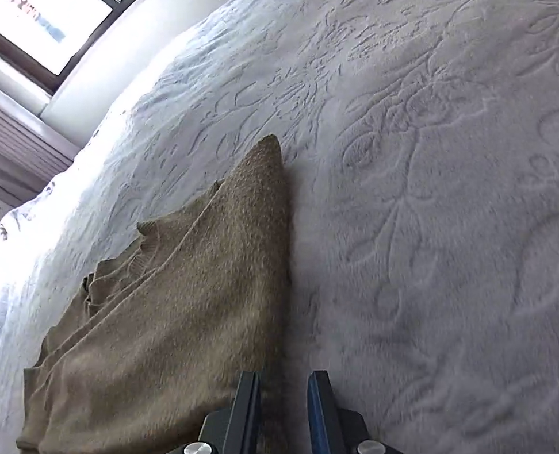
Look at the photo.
Weighing the spot at pixel (322,349) against the spot at pixel (272,278) for camera distance, the nearer is the spot at pixel (322,349).
Weighing the spot at pixel (297,309) against the spot at pixel (349,385) for camera distance, the nearer is the spot at pixel (349,385).
Weighing the spot at pixel (159,324) against the spot at pixel (341,34) for camera distance, the nearer is the spot at pixel (159,324).
The range from the camera to the spot at pixel (76,88) is 170.6 cm.
Straight-line distance, the spot at pixel (349,385) to the spot at pixel (272,278): 6.0 cm.
